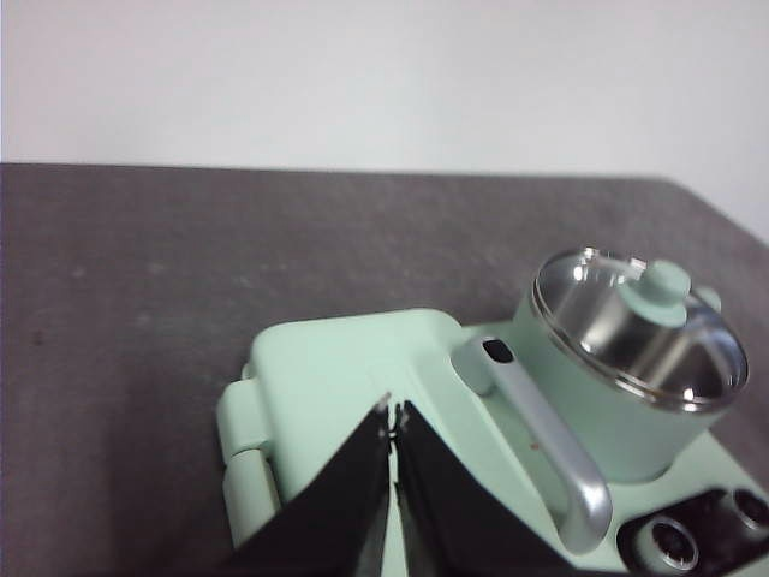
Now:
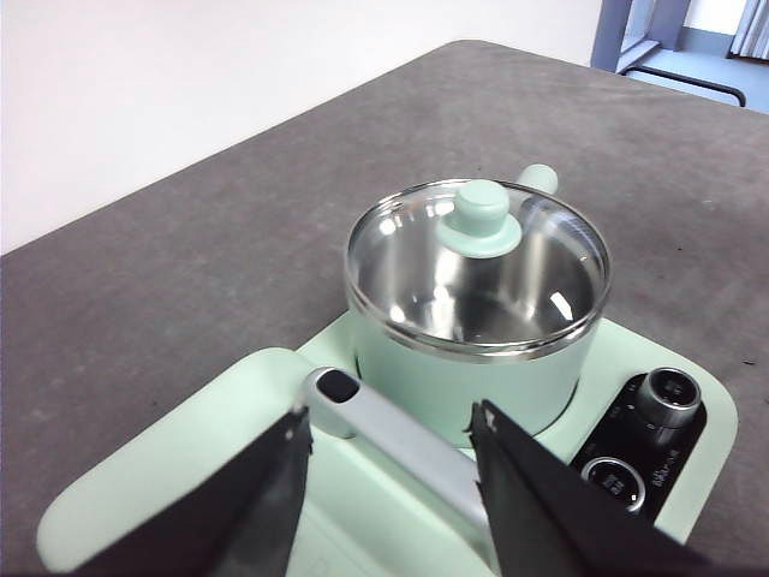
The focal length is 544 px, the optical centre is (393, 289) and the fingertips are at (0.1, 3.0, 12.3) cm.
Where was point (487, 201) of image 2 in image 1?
[673, 281]
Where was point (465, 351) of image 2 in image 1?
[605, 373]
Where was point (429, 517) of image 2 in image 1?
[524, 477]
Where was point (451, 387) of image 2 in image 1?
[578, 397]
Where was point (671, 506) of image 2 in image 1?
out of view
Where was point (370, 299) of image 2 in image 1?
[547, 306]
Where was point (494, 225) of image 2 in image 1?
[668, 301]
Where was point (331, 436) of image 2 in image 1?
[468, 389]
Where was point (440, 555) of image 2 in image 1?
[523, 504]
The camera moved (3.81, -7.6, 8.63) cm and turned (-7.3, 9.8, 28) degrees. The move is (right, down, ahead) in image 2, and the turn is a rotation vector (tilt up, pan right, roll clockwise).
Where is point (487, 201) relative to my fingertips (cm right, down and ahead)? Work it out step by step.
Same point in image 1: (673, 281)
Lens distortion: small
With the camera's turn undone = (673, 281) rotated by (7.3, -9.8, -28) degrees = (522, 112)
Parallax in y = 112 − 201 = -89 px
Pixels from centre = 112 − 289 = -177 px
Depth = (focal length × move down − pixels from centre × move ahead) / parallax = (544 × (-7.6) − (-177) × 8.63) / (-89) = (-4134.4 − (-1527.51)) / (-89) = -2606.89 / (-89) = 29.3 cm
Right of the camera = (x − centre x) × depth / focal length = (487 − 393) × 29.3 / 544 = 5.1 cm
Down from the camera = (y − centre y) × depth / focal length = (201 − 289) × 29.3 / 544 = -4.7 cm
Offset = (right, down, depth) − fingertips = (5.1, -4.7, 29.3) − (0.1, 3.0, 12.3) = (5.0, -7.7, 17.0) cm
Is that point where the fingertips would close? no
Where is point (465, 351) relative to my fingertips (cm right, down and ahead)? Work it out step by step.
Same point in image 1: (605, 373)
Lens distortion: small
With the camera's turn undone = (605, 373) rotated by (7.3, -9.8, -28) degrees = (504, 221)
Parallax in y = 221 − 351 = -130 px
Pixels from centre = 221 − 289 = -68 px
Depth = (focal length × move down − pixels from centre × move ahead) / parallax = (544 × (-7.6) − (-68) × 8.63) / (-130) = (-4134.4 − (-586.84)) / (-130) = -3547.56 / (-130) = 27.3 cm
Right of the camera = (x − centre x) × depth / focal length = (465 − 393) × 27.3 / 544 = 3.6 cm
Down from the camera = (y − centre y) × depth / focal length = (351 − 289) × 27.3 / 544 = 3.1 cm
Offset = (right, down, depth) − fingertips = (3.6, 3.1, 27.3) − (0.1, 3.0, 12.3) = (3.5, 0.1, 15.0) cm
Is that point where the fingertips would close? no
